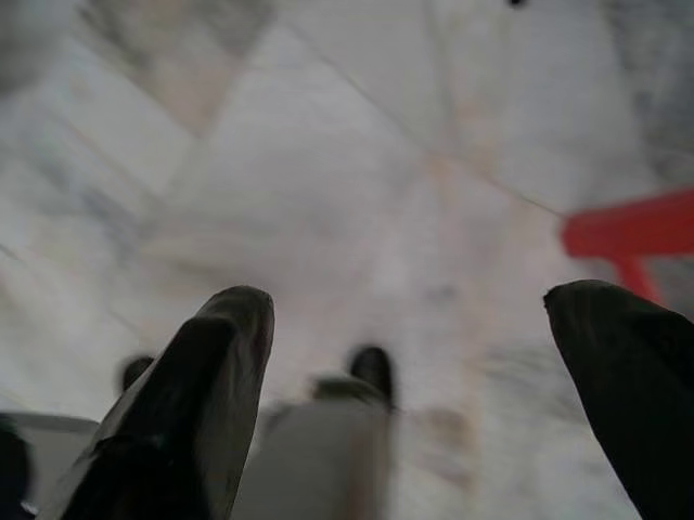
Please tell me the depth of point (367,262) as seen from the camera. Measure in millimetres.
643 millimetres.

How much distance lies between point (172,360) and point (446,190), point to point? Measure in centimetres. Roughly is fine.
61 centimetres.

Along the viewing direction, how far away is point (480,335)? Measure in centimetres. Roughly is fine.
63 centimetres.

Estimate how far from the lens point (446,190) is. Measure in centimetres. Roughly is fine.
64 centimetres.

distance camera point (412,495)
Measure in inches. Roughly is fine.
24 inches.

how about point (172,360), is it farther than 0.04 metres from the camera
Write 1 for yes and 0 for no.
1

